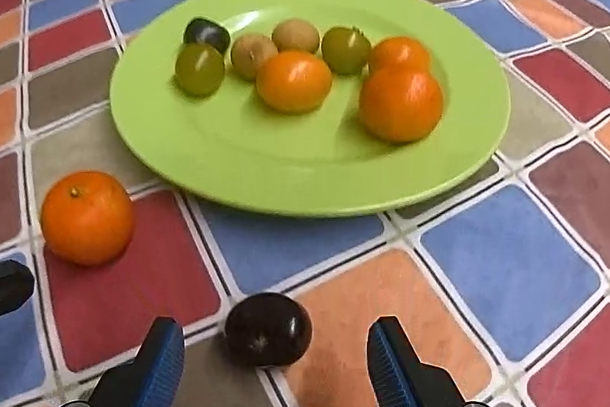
To fit around the larger orange at (x=295, y=81), the fingers should spread 0.04 m.
The Euclidean distance from the larger orange at (x=295, y=81) to the green plate at (x=225, y=148) measures 0.05 m.
